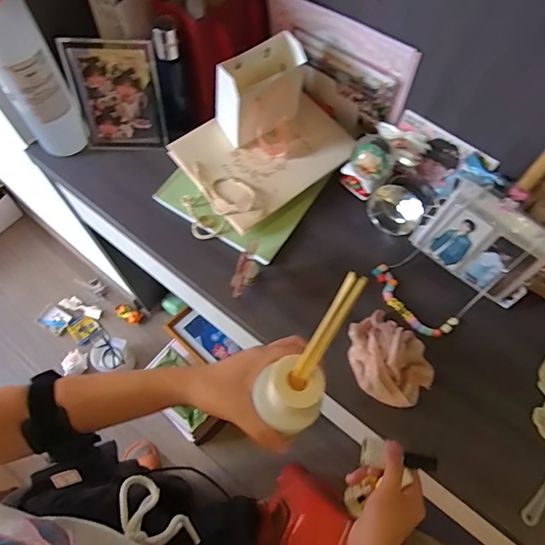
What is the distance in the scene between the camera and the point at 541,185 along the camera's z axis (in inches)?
21.67

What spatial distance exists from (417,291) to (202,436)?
854 millimetres

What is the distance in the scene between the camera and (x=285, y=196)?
63.6cm

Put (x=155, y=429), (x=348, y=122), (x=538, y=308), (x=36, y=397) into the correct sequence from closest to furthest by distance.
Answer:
(x=36, y=397) → (x=538, y=308) → (x=348, y=122) → (x=155, y=429)

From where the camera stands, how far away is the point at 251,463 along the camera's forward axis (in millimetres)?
1229

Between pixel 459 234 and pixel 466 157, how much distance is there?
0.12 meters

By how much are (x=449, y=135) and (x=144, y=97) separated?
44.7cm

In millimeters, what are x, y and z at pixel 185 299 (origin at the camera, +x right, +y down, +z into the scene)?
(-161, 49, 798)

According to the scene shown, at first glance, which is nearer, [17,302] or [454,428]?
[454,428]

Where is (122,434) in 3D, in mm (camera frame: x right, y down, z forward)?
(-450, 486, 1297)

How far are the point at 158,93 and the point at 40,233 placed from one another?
107.0 centimetres

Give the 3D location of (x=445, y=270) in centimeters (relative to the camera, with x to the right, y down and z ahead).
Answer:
(24.5, -0.3, 61.4)

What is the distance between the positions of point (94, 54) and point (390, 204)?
0.46m

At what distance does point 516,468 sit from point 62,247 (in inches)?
57.38

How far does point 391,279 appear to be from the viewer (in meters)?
0.61

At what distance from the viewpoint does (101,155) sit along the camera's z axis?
2.294ft

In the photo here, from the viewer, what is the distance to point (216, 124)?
0.67 m

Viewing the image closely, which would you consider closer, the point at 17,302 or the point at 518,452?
the point at 518,452

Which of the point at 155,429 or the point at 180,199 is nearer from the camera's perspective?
the point at 180,199

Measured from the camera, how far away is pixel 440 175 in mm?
650

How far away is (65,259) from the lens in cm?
153.5

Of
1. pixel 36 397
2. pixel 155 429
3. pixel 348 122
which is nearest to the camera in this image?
pixel 36 397
